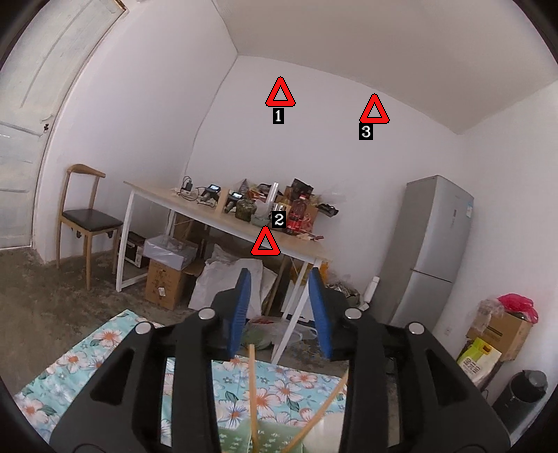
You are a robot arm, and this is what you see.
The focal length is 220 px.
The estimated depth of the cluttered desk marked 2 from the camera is 3.2 feet.
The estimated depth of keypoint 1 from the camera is 7.5 feet.
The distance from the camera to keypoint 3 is 7.3 feet.
